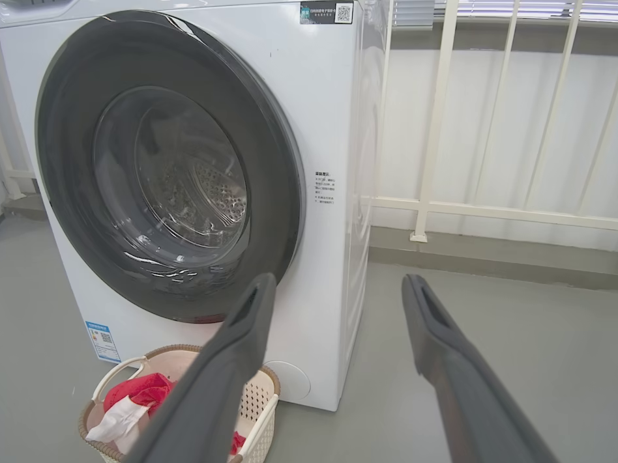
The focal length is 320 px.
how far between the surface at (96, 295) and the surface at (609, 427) 107.8 centimetres.
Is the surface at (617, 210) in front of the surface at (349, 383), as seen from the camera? No.
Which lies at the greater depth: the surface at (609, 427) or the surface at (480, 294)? The surface at (480, 294).
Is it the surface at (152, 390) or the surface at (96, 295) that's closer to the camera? The surface at (152, 390).
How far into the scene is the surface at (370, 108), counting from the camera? 57.0 centimetres.
